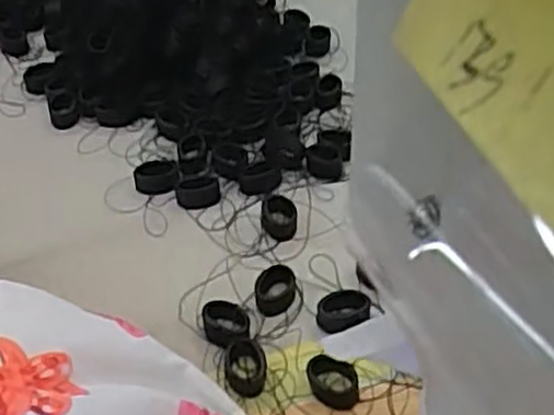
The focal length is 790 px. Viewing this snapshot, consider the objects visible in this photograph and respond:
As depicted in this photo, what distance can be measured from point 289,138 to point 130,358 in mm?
187

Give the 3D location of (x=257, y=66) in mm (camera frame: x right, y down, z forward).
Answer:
(-10, -76, 425)

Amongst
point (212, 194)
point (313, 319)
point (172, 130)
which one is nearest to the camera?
point (313, 319)

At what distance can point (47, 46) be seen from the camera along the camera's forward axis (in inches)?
18.20

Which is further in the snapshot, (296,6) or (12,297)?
(296,6)

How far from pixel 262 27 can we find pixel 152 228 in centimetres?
14.6

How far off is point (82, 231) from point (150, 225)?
1.28 inches

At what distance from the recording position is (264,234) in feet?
1.124

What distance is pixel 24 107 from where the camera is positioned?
0.420 metres

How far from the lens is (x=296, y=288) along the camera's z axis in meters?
0.318

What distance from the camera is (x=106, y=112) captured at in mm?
410

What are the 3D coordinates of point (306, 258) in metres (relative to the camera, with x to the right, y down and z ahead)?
(0.012, 0.022, 0.337)

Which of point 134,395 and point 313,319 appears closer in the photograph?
point 134,395

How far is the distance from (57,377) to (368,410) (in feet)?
0.382

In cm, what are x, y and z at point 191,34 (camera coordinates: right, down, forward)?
(-4.8, -9.7, 44.4)

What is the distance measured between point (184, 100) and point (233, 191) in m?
0.065

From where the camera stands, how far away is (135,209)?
1.192ft

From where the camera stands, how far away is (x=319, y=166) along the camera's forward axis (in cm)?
38.2

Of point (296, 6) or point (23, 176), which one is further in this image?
point (296, 6)

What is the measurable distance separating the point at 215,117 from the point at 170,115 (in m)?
0.023

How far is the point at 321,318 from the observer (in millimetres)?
313

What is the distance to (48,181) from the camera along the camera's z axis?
1.258 feet

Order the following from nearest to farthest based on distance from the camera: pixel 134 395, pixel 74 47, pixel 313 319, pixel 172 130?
pixel 134 395, pixel 313 319, pixel 172 130, pixel 74 47
